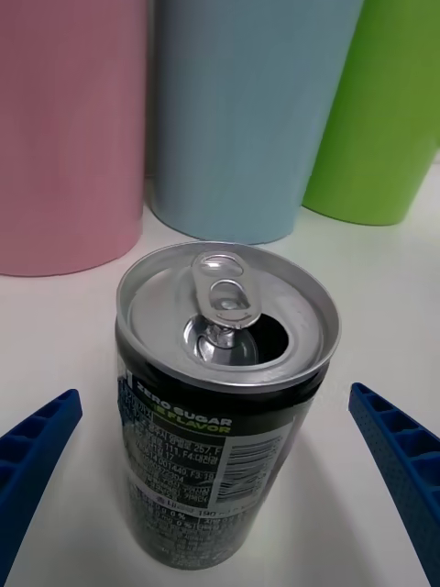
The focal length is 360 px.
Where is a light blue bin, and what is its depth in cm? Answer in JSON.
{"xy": [242, 116], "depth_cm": 25.6}
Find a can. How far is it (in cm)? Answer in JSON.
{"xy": [215, 371], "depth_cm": 7.0}
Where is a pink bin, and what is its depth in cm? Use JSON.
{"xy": [72, 96], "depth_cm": 19.6}
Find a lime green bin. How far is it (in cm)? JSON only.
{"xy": [382, 129], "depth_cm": 33.4}
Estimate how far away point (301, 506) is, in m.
0.148
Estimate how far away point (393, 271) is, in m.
0.324
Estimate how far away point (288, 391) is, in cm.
7.1
